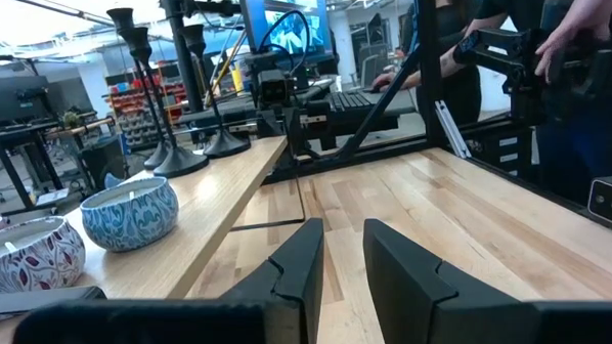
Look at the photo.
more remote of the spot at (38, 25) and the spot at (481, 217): The spot at (38, 25).
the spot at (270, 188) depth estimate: 703 mm.
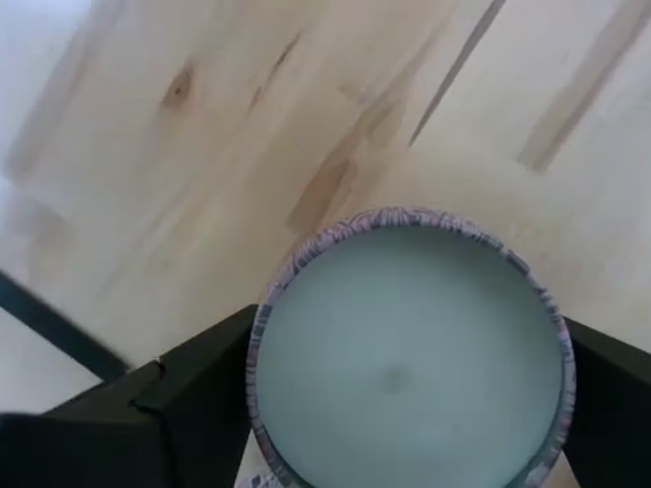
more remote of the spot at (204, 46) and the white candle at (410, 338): The spot at (204, 46).
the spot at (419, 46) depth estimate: 156 mm.
